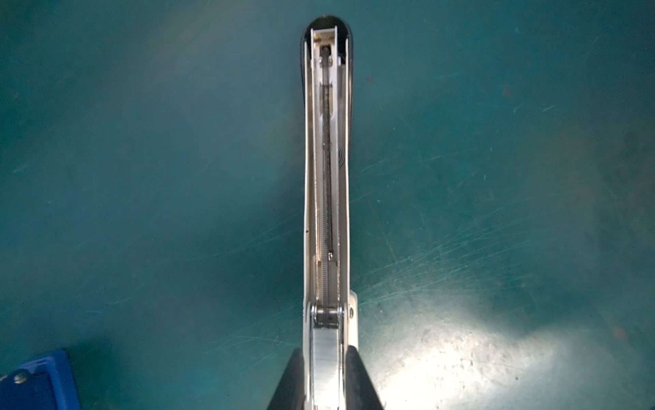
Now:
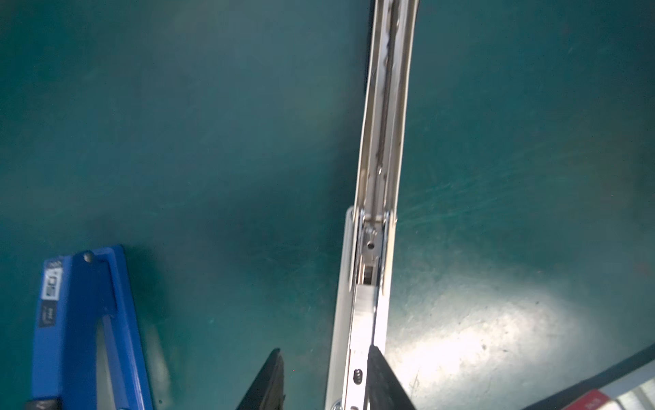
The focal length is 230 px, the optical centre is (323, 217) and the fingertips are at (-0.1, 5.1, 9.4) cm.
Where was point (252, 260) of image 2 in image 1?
[209, 354]
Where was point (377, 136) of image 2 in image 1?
[321, 221]
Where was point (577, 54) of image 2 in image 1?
[522, 114]
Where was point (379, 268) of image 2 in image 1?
[338, 368]
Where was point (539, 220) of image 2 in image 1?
[507, 288]
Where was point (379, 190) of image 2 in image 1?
[330, 277]
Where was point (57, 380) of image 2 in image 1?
out of view
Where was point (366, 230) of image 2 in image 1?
[321, 327]
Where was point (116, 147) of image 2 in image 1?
[54, 242]
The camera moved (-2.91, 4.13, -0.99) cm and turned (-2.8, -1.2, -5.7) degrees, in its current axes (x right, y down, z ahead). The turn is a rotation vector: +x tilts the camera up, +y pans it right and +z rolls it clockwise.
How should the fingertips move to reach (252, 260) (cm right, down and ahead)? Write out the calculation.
Same point in image 1: (209, 354)
Lens distortion: small, but non-square pixels can throw off triangulation
Estimated depth ≈ 17.1 cm
Right of the camera ≈ -5.2 cm
Down from the camera ≈ 3.0 cm
From the fingertips = (right, down, depth) − fingertips = (-5.2, 3.0, 17.1) − (-0.1, 5.1, 9.4) = (-5.1, -2.1, 7.7) cm
Between the fingers? no
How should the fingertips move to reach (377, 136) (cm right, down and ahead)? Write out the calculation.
Same point in image 1: (321, 221)
Lens distortion: small
Without the rotation = (321, 221) rotated by (2.8, 1.2, 5.7) degrees = (326, 210)
Parallax in y = 210 − 136 = 74 px
Pixels from centre = 210 − 217 = -7 px
Depth = (focal length × move down − pixels from centre × move ahead) ÷ parallax = (230 × 4.13 − (-7) × (-0.99)) ÷ 74 = (949.9 − 6.93) ÷ 74 = 942.97 ÷ 74 = 12.7 cm
Right of the camera ≈ 3.0 cm
Down from the camera ≈ -4.2 cm
From the fingertips = (right, down, depth) − fingertips = (3.0, -4.2, 12.7) − (-0.1, 5.1, 9.4) = (3.1, -9.3, 3.3) cm
Between the fingers? no
